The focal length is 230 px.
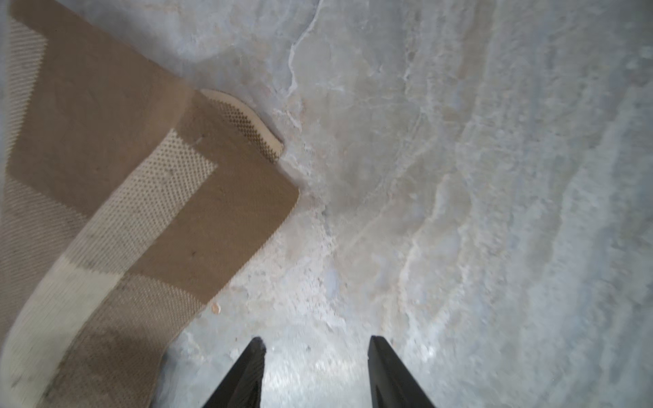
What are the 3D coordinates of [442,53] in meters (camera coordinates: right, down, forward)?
(0.072, -0.086, 0.131)

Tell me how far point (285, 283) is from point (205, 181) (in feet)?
0.261

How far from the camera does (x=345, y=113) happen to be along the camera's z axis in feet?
0.467

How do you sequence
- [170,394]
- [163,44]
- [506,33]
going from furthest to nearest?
[170,394]
[163,44]
[506,33]

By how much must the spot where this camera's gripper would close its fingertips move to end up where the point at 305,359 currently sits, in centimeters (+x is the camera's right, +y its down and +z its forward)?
(-0.9, 4.5, 6.5)

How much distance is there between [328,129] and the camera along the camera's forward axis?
145 millimetres

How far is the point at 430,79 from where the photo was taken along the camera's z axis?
0.133 m

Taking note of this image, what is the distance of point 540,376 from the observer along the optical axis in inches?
5.35

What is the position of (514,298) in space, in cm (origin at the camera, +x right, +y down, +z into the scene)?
(11.6, 4.7, 13.5)

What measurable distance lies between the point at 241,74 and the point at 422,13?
11.3cm

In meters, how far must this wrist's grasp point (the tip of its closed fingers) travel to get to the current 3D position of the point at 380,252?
0.070

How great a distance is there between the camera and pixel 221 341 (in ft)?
0.559

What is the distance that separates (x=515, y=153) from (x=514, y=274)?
2.58 inches

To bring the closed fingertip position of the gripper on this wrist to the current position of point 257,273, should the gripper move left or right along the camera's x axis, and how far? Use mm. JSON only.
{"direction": "left", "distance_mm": 43}

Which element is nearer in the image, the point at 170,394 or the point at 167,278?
the point at 167,278

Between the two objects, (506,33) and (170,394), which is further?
(170,394)

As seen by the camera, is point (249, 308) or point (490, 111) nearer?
point (490, 111)

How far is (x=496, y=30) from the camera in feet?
0.412

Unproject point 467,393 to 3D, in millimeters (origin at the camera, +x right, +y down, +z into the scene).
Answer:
(95, 106, 144)

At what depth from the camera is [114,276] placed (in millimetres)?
131

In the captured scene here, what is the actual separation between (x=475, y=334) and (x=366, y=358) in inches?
2.71

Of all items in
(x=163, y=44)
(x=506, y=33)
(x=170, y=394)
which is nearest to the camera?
(x=506, y=33)

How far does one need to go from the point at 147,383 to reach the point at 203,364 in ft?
0.125

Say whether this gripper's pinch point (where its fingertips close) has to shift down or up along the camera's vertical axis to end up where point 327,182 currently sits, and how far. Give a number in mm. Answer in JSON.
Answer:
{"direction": "up", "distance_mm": 69}

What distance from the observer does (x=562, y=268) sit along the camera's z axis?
0.425ft

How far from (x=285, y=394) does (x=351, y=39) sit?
22.6cm

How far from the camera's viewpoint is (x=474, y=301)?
5.47 inches
